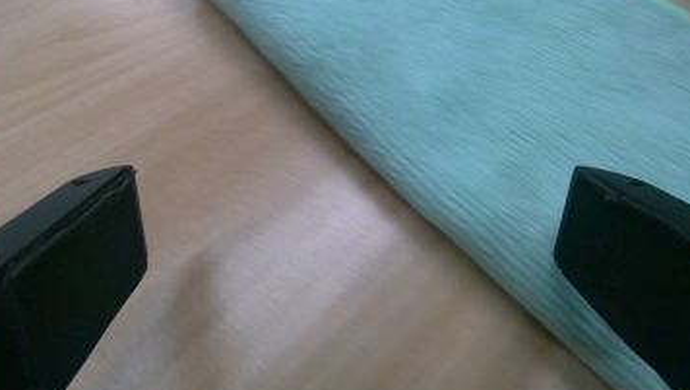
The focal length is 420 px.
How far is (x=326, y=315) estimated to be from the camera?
0.111 meters

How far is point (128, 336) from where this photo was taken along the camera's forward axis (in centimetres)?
10.6

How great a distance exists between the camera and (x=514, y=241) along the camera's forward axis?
10.5 centimetres

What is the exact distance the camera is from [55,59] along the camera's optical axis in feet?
0.465

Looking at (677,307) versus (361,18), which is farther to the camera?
(361,18)

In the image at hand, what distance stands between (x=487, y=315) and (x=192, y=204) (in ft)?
0.287

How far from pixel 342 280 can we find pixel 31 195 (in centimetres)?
9.6

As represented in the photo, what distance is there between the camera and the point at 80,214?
0.068m

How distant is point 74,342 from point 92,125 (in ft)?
0.293

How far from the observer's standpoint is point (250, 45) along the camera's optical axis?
14.8cm

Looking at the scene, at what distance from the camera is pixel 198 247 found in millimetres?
116

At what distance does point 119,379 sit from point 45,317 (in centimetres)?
5.2

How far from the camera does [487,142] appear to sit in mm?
117

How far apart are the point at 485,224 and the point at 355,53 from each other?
0.066 meters

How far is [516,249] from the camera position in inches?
4.16

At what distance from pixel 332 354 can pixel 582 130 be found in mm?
92

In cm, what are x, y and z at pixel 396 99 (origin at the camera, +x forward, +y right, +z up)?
(12.9, 1.6, 2.9)

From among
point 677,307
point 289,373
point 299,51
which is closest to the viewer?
point 677,307

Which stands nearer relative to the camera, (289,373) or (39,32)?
(289,373)

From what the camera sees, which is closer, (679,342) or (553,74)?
(679,342)

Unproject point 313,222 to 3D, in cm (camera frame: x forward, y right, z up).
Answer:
(12.1, -0.9, -0.8)

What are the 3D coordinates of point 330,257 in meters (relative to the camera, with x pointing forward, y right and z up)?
(0.117, -0.004, -0.017)

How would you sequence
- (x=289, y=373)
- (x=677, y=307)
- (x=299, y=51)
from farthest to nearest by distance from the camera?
(x=299, y=51) → (x=289, y=373) → (x=677, y=307)
